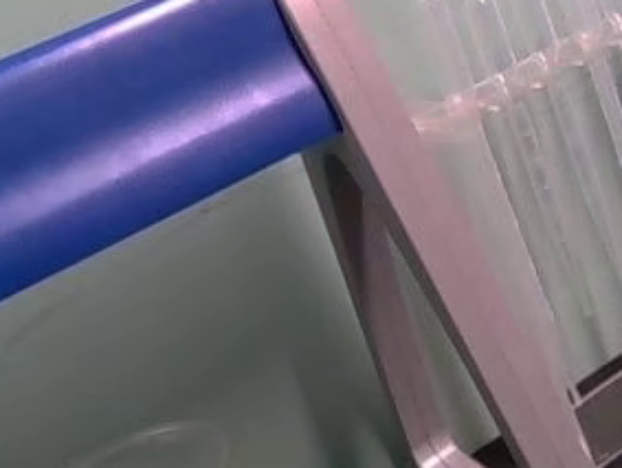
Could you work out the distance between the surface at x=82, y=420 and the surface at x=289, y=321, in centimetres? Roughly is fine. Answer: 12 cm
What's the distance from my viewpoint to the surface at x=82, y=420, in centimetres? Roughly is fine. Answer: 46 cm
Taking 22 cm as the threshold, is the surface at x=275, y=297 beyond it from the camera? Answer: yes
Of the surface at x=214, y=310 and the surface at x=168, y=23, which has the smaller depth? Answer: the surface at x=168, y=23
